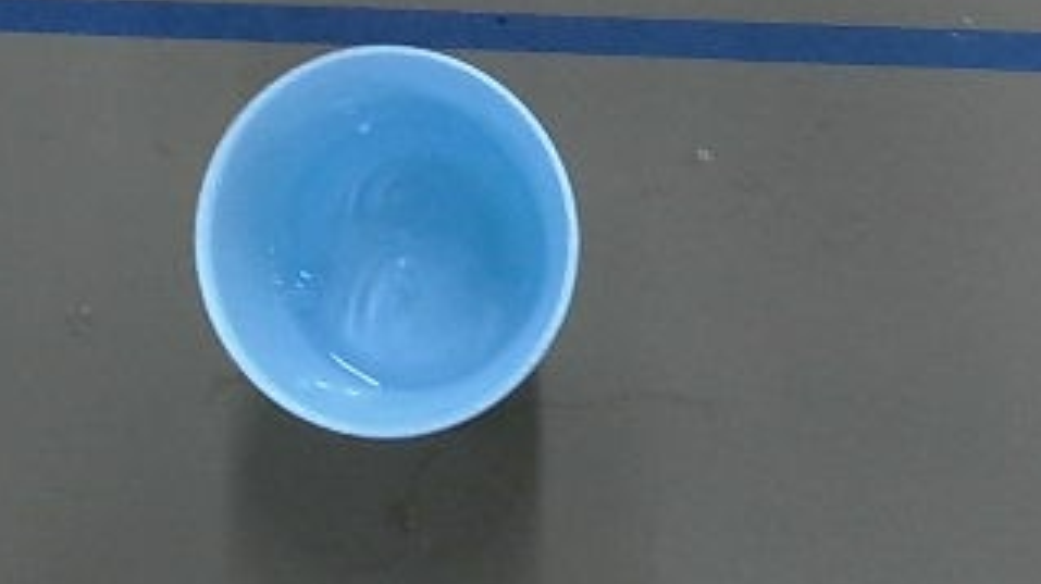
Can you estimate how wide the pale blue plastic cup actually is?
Answer:
0.079 m
Compute the depth of the pale blue plastic cup in camera coordinates.
Answer:
0.362 m
